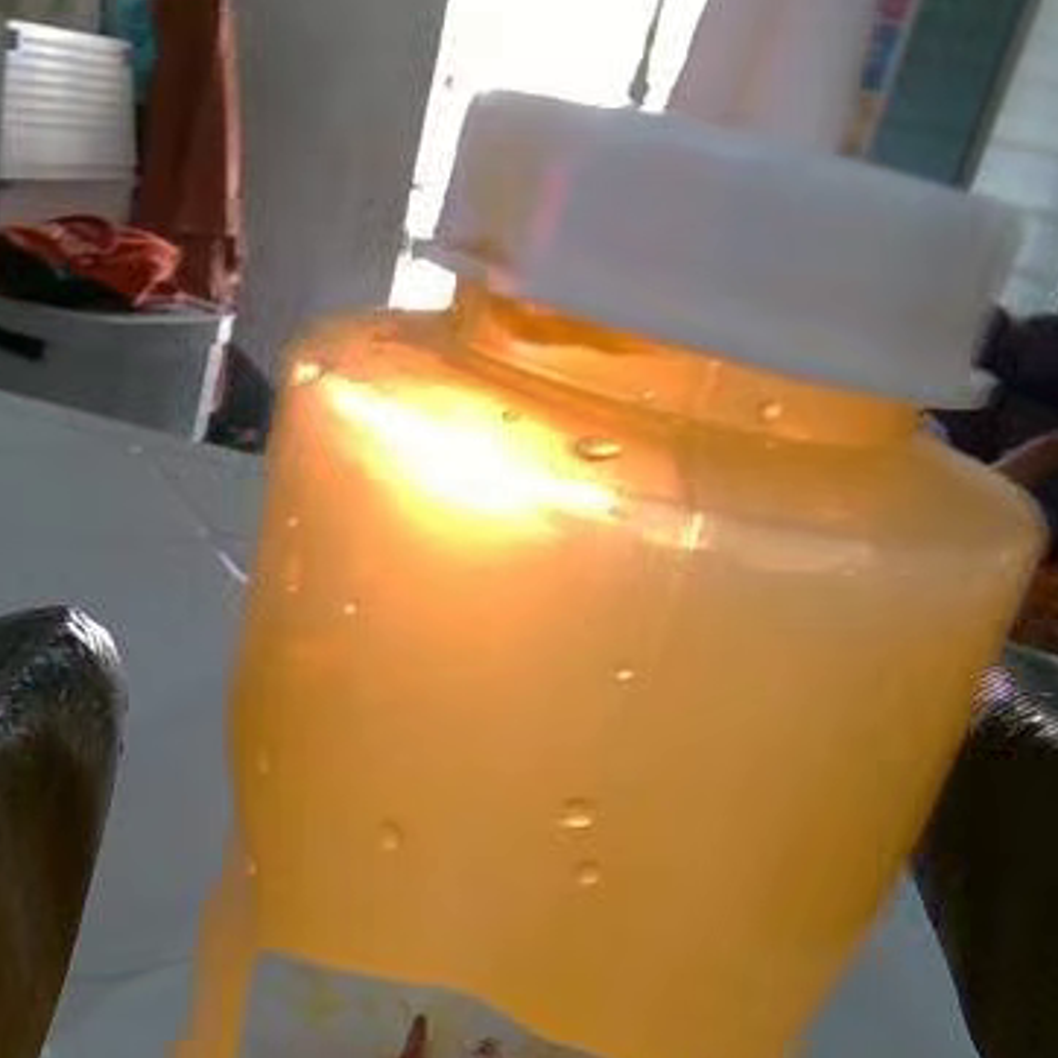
If you cut the photo in half but wanted to keep the white cap at pixel (764,252), which half would you throw away, right or left? Left.
If you swept your gaze across the photo from one side edge to the other, which edge, left or right, should you start from to reach the white cap at pixel (764,252) as early as possible? Right.
